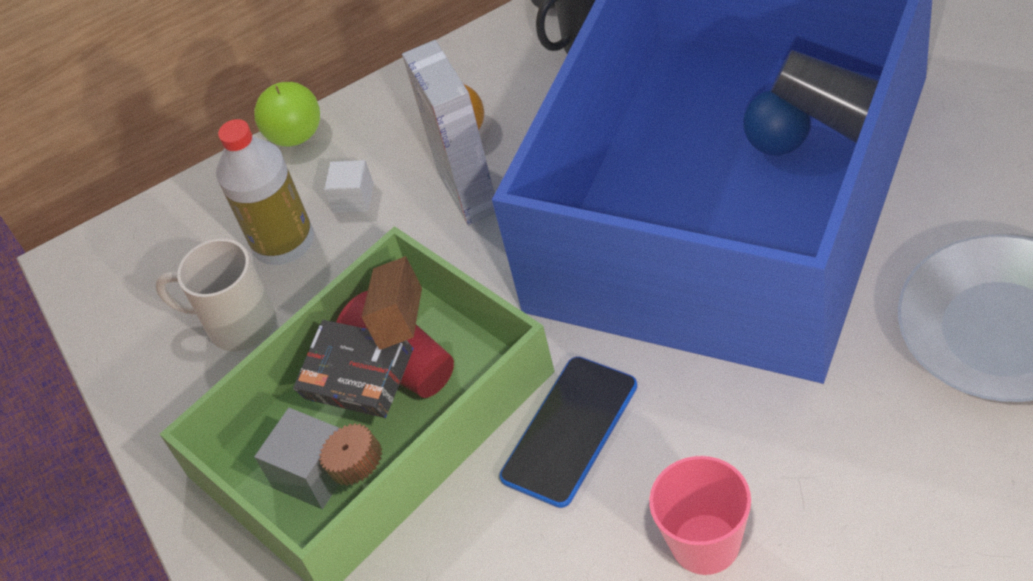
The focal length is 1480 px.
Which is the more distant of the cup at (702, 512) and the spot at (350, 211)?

the spot at (350, 211)

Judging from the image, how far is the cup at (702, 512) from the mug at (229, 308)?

49 centimetres

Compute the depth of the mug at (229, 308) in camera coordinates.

142 centimetres

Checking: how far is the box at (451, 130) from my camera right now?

142 centimetres

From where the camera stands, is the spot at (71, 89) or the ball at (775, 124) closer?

the ball at (775, 124)

